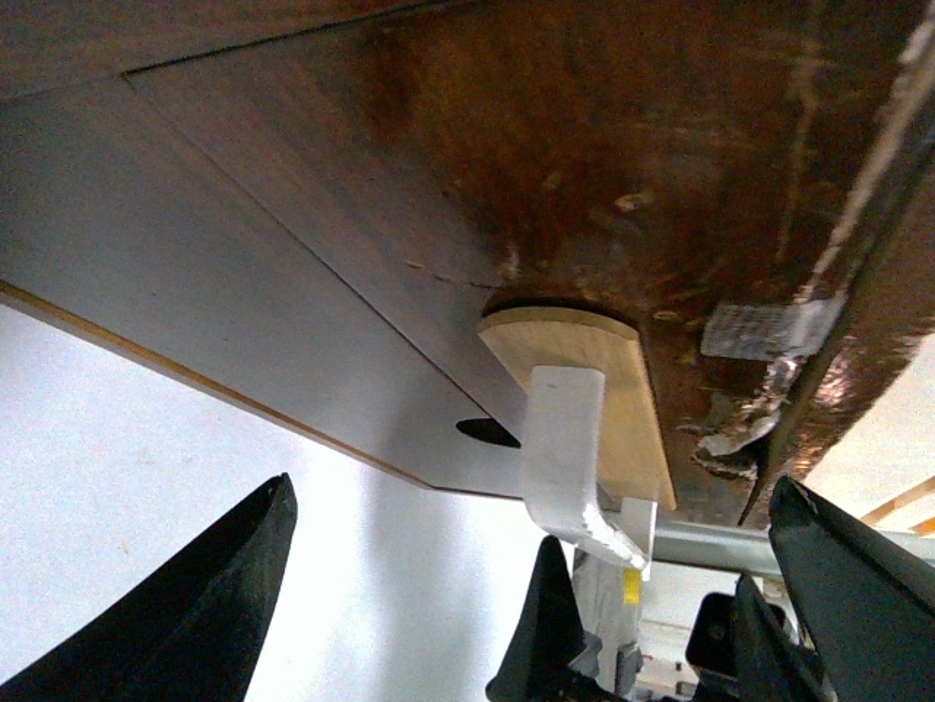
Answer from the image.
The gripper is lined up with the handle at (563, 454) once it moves 8 mm to the right and 2 mm up.
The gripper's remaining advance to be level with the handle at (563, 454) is 5 mm.
